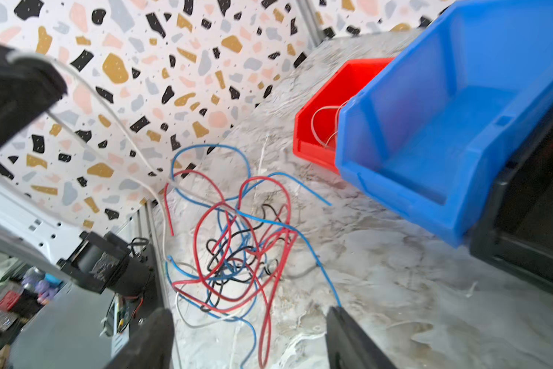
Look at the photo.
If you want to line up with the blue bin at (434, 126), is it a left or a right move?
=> Right, that's it.
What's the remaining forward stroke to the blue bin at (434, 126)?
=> Roughly 283 millimeters ahead of the tips.
